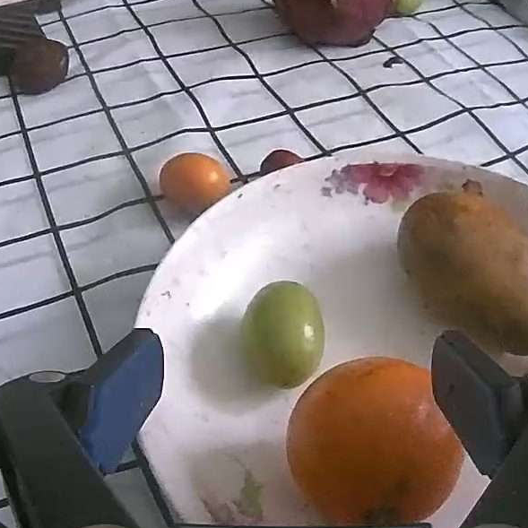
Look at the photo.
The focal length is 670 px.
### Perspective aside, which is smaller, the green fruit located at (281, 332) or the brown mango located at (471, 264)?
the green fruit

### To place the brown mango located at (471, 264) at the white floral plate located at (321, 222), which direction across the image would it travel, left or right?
left

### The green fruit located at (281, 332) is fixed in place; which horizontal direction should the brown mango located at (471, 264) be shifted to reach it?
left

